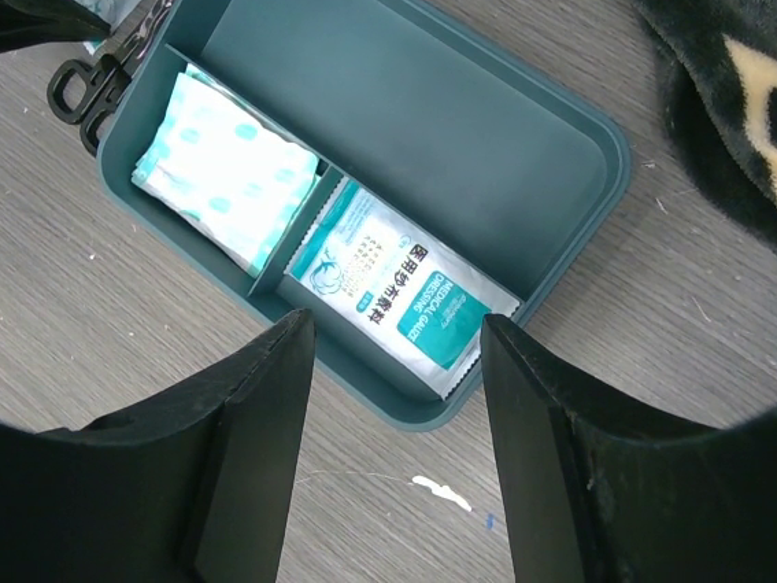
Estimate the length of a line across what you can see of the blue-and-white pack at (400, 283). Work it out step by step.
Actual span ≈ 5.7 cm
Edge pixels: (364, 333), (434, 238)
Span in pixels = √((434 - 364)² + (333 - 238)²) = 118 px
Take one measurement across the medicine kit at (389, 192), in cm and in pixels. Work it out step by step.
Actual span ≈ 21.3 cm
Edge pixels: (162, 30), (541, 301)
Span in pixels = √((541 - 162)² + (301 - 30)²) = 466 px
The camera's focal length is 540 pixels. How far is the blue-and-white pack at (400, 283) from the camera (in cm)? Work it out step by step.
Distance = focal length × actual span / span in pixels = 540 × 5.7 / 118 = 26.1 cm
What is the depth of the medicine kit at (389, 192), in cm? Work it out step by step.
Distance = focal length × actual span / span in pixels = 540 × 21.3 / 466 = 24.7 cm
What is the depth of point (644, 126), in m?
0.23
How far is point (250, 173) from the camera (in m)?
0.27
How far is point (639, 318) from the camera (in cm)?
23.4
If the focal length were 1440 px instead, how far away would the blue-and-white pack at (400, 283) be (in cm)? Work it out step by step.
Distance = focal length × actual span / span in pixels = 1440 × 5.7 / 118 = 69.6 cm
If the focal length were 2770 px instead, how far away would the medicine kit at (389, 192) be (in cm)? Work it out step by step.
Distance = focal length × actual span / span in pixels = 2770 × 21.3 / 466 = 126.6 cm
